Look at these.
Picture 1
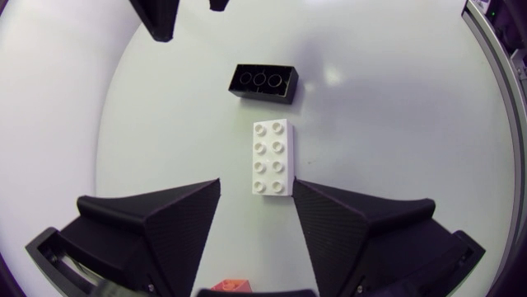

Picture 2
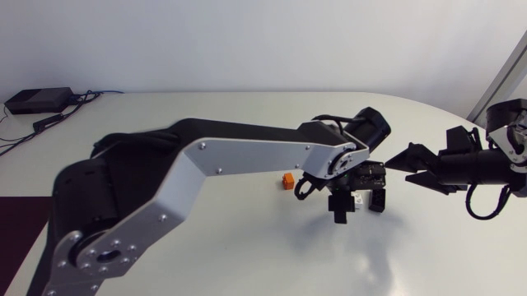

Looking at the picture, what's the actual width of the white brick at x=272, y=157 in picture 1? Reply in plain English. The width of the white brick at x=272, y=157 in picture 1 is 3.7 cm.
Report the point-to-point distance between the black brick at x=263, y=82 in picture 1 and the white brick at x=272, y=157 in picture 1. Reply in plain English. A string stretched from the black brick at x=263, y=82 in picture 1 to the white brick at x=272, y=157 in picture 1 would measure 6.9 cm.
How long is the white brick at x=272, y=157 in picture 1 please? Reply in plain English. The longest side of the white brick at x=272, y=157 in picture 1 is approximately 6.7 cm.
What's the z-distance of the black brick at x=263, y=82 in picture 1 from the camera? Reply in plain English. In camera coordinates, the black brick at x=263, y=82 in picture 1 has a depth of 17.1 cm.
